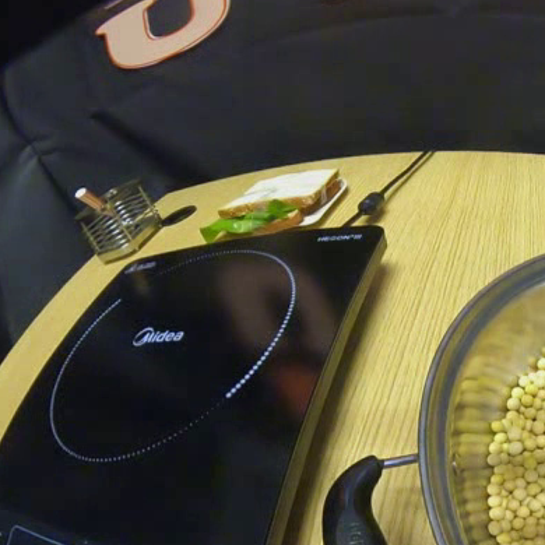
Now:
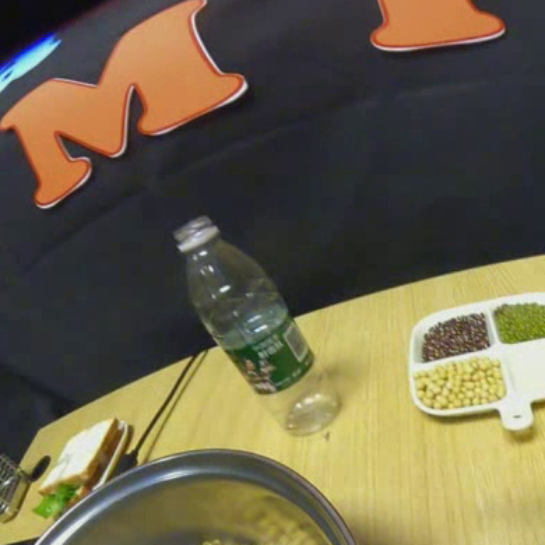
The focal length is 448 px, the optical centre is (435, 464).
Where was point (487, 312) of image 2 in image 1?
out of view
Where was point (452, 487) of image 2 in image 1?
out of view
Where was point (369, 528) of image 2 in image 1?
out of view
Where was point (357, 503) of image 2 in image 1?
out of view
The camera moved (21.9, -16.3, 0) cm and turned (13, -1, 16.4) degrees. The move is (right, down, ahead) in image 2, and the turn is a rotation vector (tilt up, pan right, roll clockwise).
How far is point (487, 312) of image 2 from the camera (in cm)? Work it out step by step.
Same point in image 1: out of view, so can't triangulate
Depth by eye ~ 40.5 cm
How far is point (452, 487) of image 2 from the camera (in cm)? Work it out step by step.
Same point in image 1: out of view, so can't triangulate
Depth by eye ~ 30.4 cm
